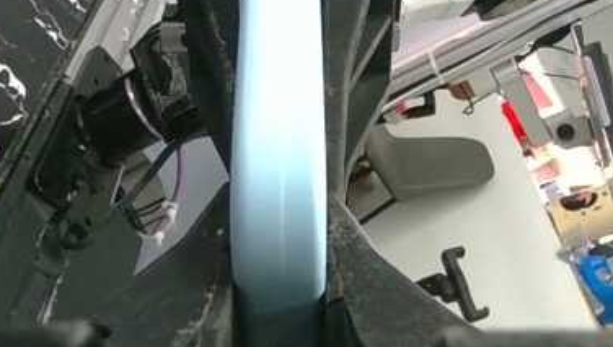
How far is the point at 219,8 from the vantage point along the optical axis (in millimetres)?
175

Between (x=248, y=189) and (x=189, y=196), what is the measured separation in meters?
0.606

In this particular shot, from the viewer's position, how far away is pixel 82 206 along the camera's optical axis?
526 mm

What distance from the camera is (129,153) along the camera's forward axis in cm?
57.4

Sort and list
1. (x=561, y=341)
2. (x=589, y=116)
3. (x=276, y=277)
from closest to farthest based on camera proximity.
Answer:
1. (x=561, y=341)
2. (x=276, y=277)
3. (x=589, y=116)

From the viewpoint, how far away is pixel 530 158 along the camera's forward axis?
326.0 centimetres

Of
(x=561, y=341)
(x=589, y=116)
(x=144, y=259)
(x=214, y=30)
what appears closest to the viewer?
(x=561, y=341)

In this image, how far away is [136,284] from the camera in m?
0.092

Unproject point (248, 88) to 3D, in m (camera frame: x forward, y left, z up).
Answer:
(0.094, 0.008, 0.011)

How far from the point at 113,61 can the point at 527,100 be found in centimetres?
53.1

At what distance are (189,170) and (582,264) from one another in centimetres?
256.0

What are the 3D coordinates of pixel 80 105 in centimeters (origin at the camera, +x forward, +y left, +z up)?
(56.3, 18.3, 5.6)

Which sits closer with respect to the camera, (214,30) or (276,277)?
(276,277)

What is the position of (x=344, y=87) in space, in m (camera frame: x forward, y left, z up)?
(0.172, -0.009, 0.021)

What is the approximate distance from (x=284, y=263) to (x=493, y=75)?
79.9 cm

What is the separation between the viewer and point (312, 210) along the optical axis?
8.9cm

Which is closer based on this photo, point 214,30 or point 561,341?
point 561,341

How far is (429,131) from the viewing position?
11.138ft

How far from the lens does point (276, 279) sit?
90mm

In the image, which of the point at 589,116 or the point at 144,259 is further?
the point at 589,116

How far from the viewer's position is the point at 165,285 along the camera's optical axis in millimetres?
90

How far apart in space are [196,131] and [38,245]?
13.8cm

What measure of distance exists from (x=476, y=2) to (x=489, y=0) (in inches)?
0.40
